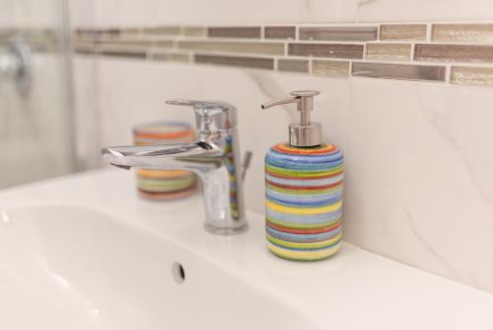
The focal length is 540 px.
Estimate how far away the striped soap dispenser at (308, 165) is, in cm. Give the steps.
Edges: (301, 90), (307, 260)
True size ≈ 18.6 cm
Apparent size = sqrt((307 - 301)^2 + (260 - 90)^2) = 170 px
Distance from the camera = focal length * true size / apparent size = 540 * 18.6 / 170 = 59.1 cm
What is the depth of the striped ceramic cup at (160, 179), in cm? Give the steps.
Edges: (164, 120), (164, 200)
True size ≈ 11.8 cm
Apparent size = 200 - 120 = 80 px
Distance from the camera = focal length * true size / apparent size = 540 * 11.8 / 80 = 79.7 cm
